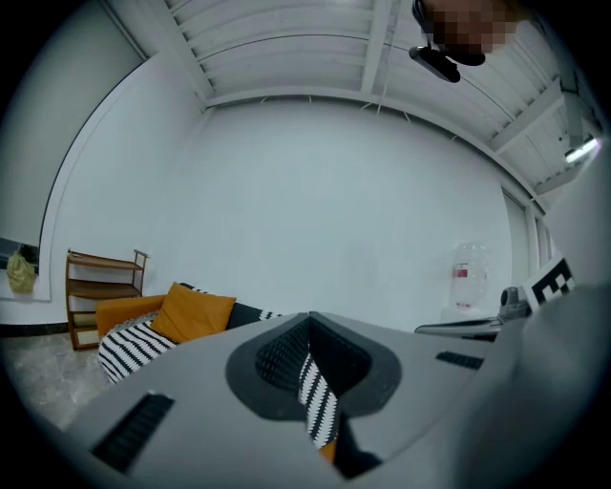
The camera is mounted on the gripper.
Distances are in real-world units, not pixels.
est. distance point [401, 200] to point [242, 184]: 46.0 inches
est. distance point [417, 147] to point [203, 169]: 76.0 inches
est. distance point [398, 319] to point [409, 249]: 18.3 inches
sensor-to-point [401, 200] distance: 35.6 inches
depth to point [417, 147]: 38.4 inches
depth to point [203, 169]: 40.3 inches
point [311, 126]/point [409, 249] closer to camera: point [409, 249]
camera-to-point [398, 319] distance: 30.4 inches
